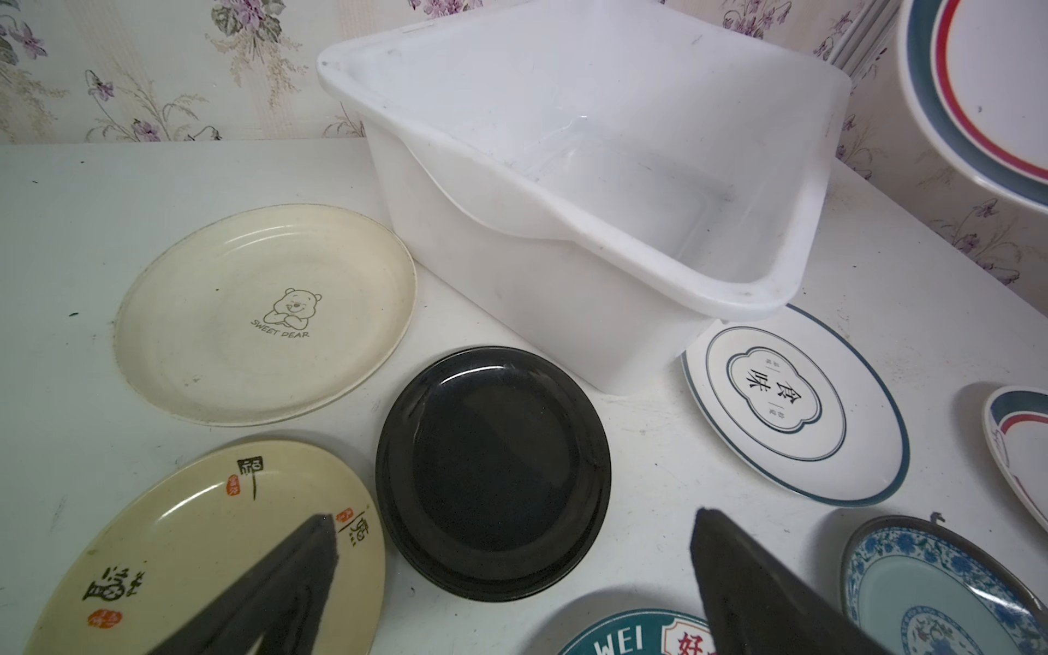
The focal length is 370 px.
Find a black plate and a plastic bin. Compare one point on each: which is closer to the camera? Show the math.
Black plate: at (493, 462), depth ≈ 24.7 cm
Plastic bin: at (602, 144), depth ≈ 51.9 cm
Comparison: 24.7 < 51.9
Closer: black plate
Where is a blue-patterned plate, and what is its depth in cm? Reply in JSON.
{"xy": [929, 594], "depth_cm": 23.6}
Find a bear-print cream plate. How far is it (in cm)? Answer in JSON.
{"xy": [260, 319], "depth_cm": 29.4}
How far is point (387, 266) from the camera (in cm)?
33.1
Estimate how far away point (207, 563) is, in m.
0.20
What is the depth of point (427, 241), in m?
0.30
